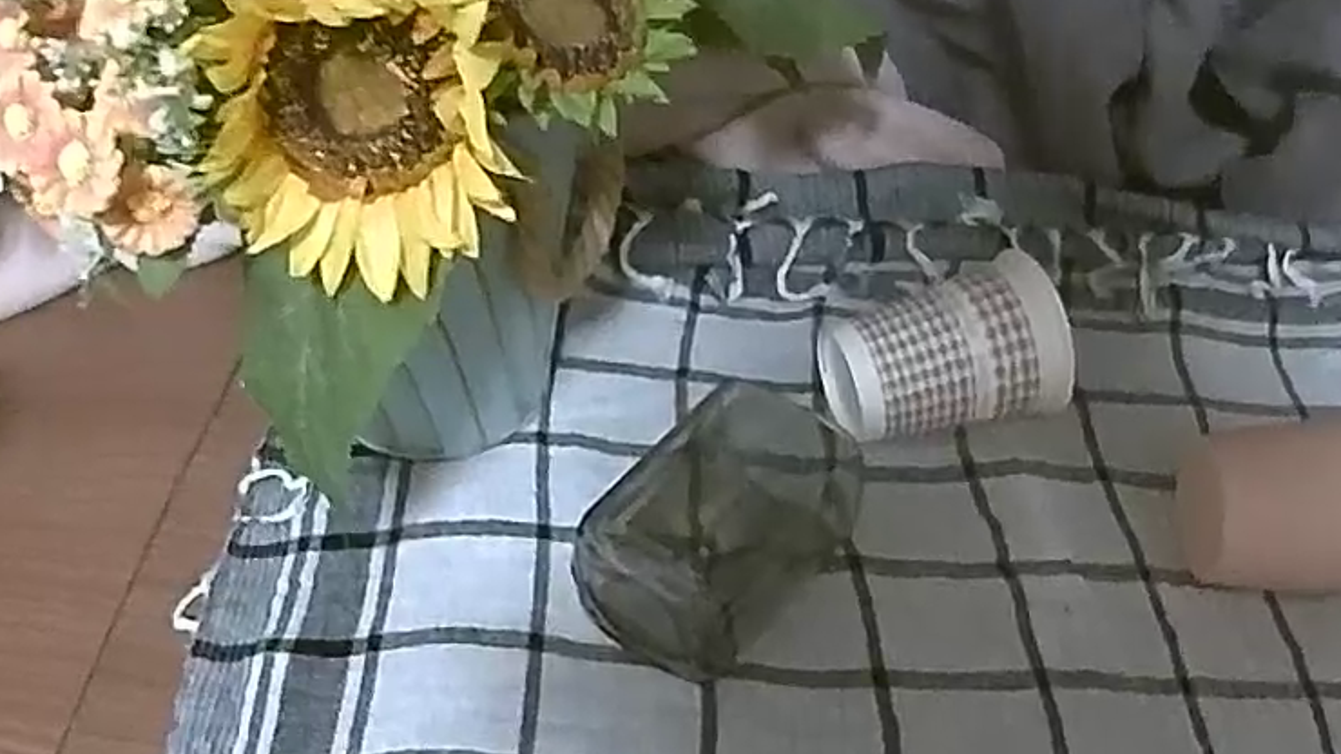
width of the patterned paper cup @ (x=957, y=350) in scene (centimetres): 5.9
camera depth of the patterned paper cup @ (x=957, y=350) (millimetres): 419
